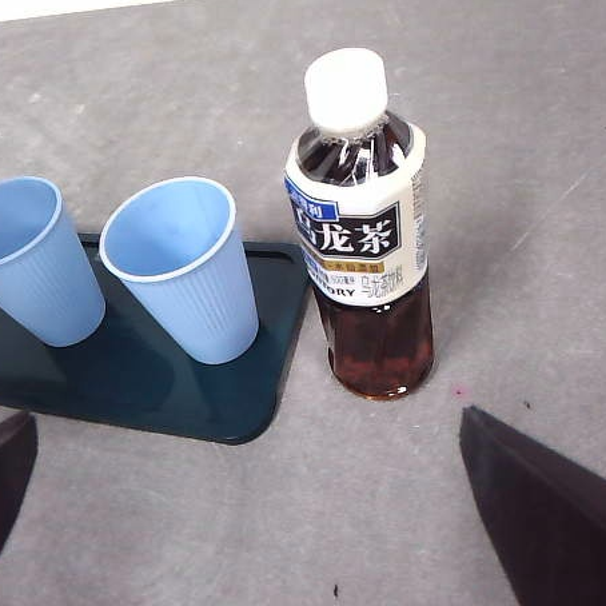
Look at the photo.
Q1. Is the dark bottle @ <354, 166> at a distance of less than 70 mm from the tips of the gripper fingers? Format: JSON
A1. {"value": false}

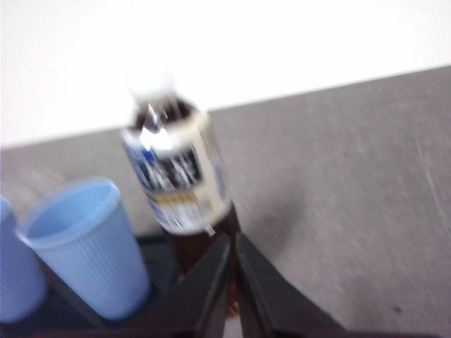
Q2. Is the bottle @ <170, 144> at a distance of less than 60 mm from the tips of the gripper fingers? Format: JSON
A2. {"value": false}

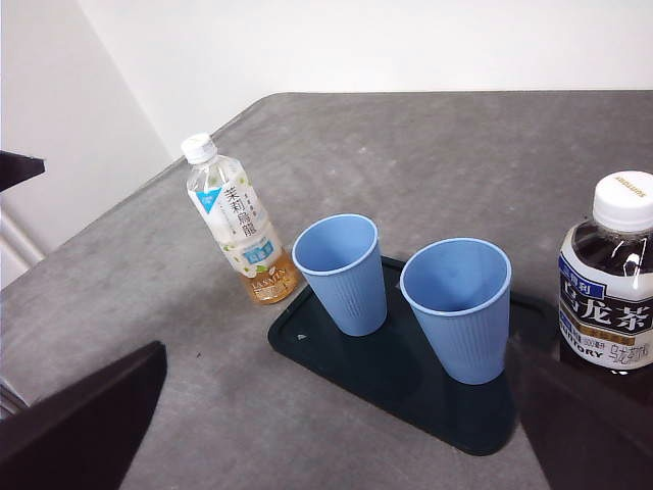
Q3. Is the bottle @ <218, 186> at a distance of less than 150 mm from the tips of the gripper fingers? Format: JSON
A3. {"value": false}

